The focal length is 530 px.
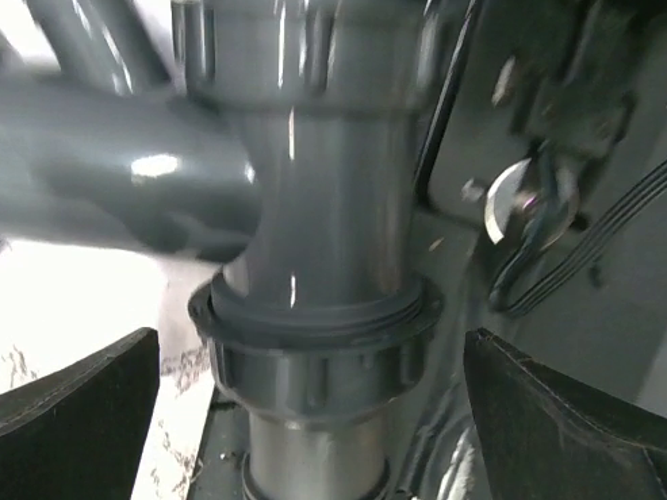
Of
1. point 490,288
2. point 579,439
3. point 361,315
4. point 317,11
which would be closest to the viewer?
point 579,439

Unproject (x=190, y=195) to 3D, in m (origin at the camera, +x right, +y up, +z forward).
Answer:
(-0.031, 0.012, 0.114)

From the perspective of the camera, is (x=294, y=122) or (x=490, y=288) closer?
(x=294, y=122)

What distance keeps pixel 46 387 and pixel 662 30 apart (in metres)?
0.192

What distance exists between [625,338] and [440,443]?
0.261 feet

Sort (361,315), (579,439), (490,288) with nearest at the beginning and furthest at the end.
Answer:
(579,439) → (361,315) → (490,288)

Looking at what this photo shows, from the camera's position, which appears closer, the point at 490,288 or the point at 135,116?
the point at 135,116

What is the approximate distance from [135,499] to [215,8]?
16.4 cm

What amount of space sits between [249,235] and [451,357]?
0.331 ft

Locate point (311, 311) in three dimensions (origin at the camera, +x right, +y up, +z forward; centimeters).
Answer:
(-0.5, -1.4, 12.1)

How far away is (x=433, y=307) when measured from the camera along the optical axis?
136 millimetres

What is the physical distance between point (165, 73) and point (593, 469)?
0.378 ft

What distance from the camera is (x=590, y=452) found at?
75 mm

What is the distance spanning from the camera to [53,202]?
11.2 centimetres

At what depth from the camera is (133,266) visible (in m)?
0.166

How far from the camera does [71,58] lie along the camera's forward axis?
0.115 meters

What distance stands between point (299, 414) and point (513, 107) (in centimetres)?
11.0

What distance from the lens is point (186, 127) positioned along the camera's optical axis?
11.5cm

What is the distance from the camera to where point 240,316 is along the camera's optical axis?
127 millimetres

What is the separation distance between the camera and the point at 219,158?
11.4cm

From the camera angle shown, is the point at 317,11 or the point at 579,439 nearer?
the point at 579,439

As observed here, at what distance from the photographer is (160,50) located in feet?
0.503

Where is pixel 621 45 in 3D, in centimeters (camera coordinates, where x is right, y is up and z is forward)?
(8.8, 6.2, 16.3)
